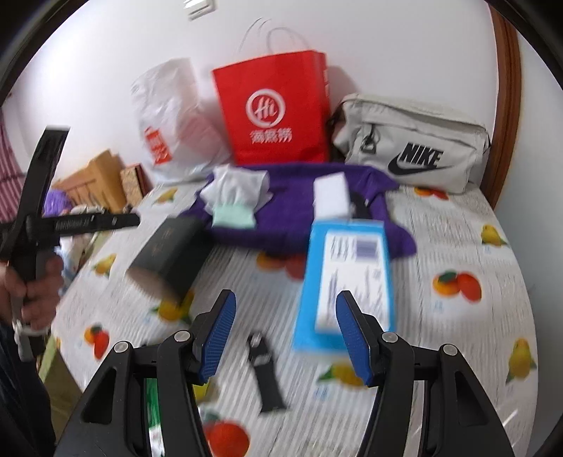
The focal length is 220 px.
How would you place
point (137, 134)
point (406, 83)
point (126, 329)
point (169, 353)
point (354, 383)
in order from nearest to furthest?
point (169, 353) < point (354, 383) < point (126, 329) < point (406, 83) < point (137, 134)

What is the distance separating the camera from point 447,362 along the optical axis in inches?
2.08

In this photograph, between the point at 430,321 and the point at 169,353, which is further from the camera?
the point at 430,321

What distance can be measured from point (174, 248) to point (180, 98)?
348mm

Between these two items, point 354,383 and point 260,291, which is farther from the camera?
point 260,291

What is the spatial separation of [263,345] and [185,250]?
0.158 metres

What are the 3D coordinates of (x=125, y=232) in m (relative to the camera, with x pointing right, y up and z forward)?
(-0.381, 0.015, 0.411)

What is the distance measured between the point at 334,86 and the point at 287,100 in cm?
15.6

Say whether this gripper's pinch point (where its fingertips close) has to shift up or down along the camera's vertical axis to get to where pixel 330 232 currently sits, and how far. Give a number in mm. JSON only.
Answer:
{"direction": "up", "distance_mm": 44}

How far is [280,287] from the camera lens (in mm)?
269

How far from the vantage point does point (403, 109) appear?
315 mm

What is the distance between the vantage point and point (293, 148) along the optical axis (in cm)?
44.0

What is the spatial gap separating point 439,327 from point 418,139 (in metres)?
0.331

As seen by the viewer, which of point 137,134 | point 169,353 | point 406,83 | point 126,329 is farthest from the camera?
point 137,134

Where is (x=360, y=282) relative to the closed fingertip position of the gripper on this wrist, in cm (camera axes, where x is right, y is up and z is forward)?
(6.9, -0.4, 6.2)

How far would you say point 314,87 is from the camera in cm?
33.5

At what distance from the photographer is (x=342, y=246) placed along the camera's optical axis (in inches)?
8.83

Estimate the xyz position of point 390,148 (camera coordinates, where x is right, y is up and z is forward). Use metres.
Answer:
(0.200, 0.175, 0.357)

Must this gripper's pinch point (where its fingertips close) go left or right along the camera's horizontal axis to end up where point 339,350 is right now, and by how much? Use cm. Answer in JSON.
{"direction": "right", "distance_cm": 4.1}

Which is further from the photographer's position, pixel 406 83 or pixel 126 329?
pixel 406 83

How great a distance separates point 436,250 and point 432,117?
0.264 metres

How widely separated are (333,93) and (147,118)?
0.449 m

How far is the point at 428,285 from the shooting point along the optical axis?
0.233 meters

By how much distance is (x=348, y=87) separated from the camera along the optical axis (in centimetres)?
41.2

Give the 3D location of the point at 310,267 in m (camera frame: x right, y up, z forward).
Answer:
(0.024, -0.028, 0.214)

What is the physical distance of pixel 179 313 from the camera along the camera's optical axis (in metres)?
0.254

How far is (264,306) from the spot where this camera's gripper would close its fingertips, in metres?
0.133
